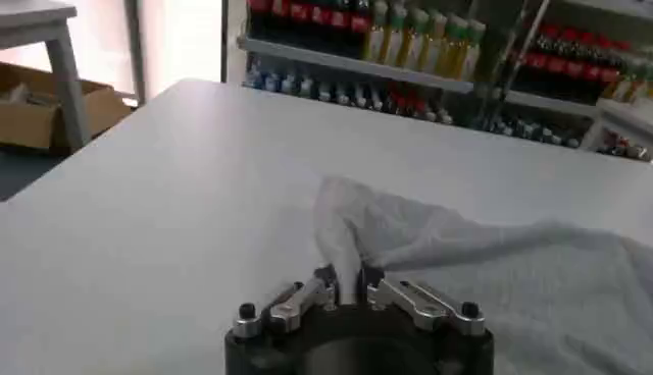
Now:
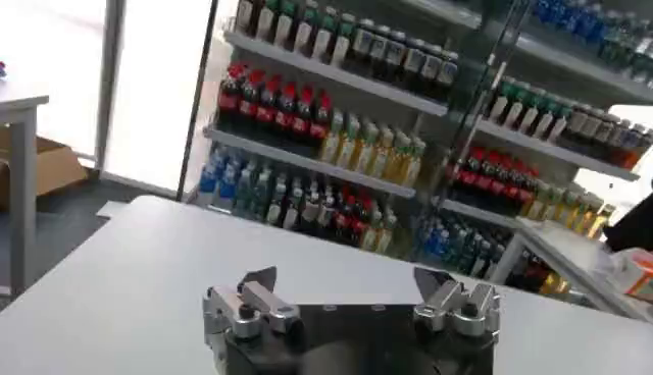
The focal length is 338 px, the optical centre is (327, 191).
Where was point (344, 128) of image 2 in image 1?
[389, 18]
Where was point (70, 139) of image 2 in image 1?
[110, 78]
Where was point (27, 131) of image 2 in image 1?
[63, 49]
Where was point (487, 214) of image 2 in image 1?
[559, 103]
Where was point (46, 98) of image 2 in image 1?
[73, 10]
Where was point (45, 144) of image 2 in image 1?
[89, 85]
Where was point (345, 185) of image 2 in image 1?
[393, 90]
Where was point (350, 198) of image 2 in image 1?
[400, 100]
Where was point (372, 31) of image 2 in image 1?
out of view
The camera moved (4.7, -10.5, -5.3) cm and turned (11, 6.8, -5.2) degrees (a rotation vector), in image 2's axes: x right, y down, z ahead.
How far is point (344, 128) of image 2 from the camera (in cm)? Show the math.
In image 1: (389, 18)
Lens distortion: small
Without the rotation = (389, 18) rotated by (-11, -6.8, 5.2) degrees = (356, 99)
Disparity in y = 99 − 128 = -29 px
Pixels from centre = 99 − 191 = -92 px
Depth = (focal length × move down − pixels from centre × move ahead) ÷ disparity = (338 × (-10.5) − (-92) × (-5.3)) ÷ (-29) = (-3549 − 487.6) ÷ (-29) = -4036.6 ÷ (-29) = 139.2 cm
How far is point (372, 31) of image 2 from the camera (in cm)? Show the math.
In image 1: out of view, so can't triangulate
Estimated depth ≈ 126.3 cm
